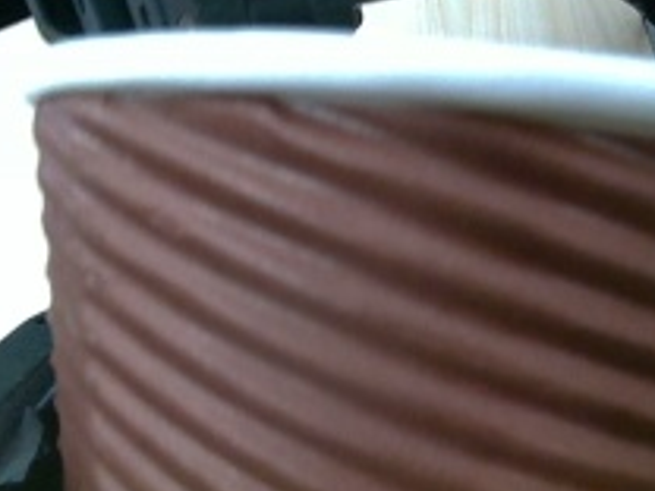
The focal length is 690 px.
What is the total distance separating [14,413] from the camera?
70 mm

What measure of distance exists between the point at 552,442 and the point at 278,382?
2.1 centimetres

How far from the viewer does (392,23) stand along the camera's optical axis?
0.313m

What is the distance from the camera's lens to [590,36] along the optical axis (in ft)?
0.862

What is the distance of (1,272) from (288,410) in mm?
309

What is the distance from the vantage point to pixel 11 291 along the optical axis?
31.1 cm

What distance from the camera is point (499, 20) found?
288mm

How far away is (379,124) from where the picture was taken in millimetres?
46

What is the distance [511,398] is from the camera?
4.9cm

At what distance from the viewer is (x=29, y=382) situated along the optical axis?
73mm

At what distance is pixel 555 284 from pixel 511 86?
14mm

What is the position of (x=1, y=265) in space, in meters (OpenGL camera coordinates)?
(-0.153, -0.010, -0.325)

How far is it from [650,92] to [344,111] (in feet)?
0.068

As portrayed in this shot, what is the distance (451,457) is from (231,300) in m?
0.020

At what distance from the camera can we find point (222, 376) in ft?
0.170

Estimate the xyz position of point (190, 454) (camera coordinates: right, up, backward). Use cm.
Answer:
(-1.1, -1.7, -5.3)

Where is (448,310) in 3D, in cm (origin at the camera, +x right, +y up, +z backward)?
(0.9, -0.5, -4.8)
